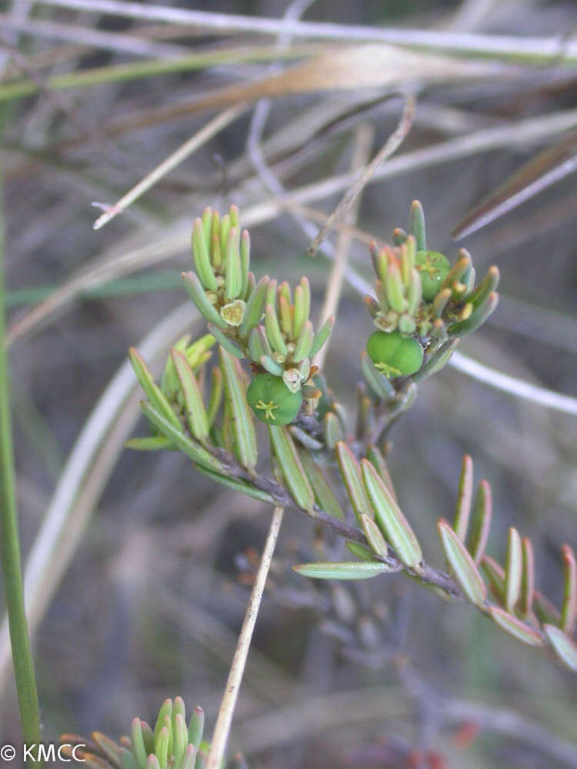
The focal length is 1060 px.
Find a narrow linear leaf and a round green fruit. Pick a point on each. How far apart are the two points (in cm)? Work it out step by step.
Narrow linear leaf: at (238, 411), depth ≈ 9.3 cm
Round green fruit: at (273, 400), depth ≈ 8.4 cm
Gap across the image ≈ 0.3 cm
Depth gap = 9.3 − 8.4 = 0.9 cm
Distance = √(gap across the image² + depth gap²) = √(0.3² + 0.9²) = 0.9 cm
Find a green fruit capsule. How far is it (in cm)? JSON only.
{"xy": [395, 354], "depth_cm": 8.3}
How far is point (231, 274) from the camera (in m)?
0.085
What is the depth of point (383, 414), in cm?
9.9
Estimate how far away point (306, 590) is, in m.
0.119
